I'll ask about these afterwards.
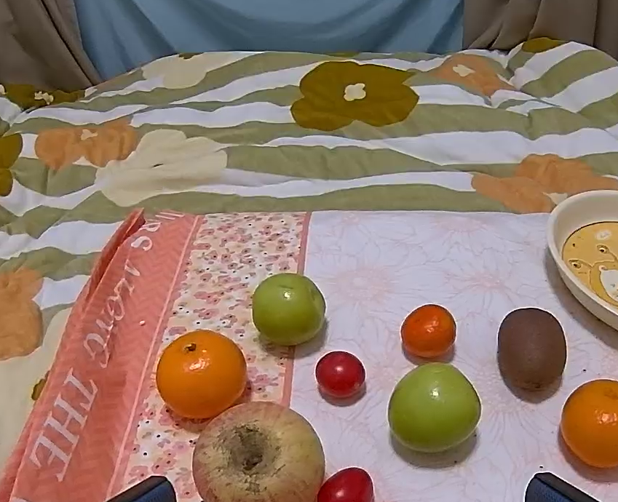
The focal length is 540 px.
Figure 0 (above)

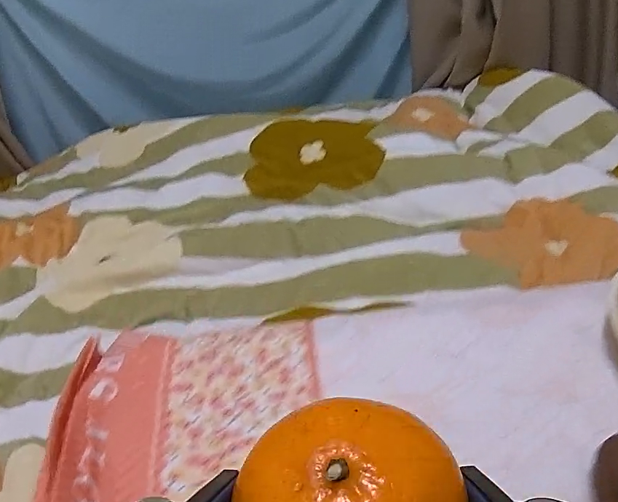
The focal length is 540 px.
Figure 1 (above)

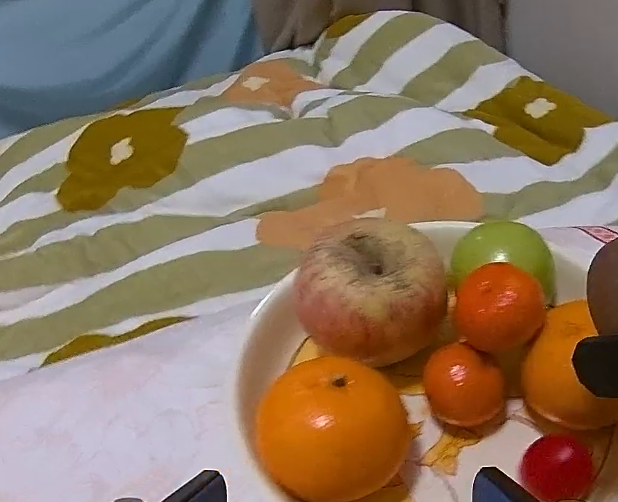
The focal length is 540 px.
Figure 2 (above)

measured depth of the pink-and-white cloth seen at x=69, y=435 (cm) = 27.3
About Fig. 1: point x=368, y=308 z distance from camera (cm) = 70.3
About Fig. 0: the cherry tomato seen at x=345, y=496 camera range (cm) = 27.8
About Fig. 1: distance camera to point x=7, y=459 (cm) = 57.7
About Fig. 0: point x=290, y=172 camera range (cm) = 94.3
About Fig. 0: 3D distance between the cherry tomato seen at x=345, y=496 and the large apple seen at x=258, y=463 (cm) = 5.4
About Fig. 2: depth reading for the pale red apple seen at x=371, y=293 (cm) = 22.7
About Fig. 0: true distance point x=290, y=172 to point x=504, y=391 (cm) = 66.0
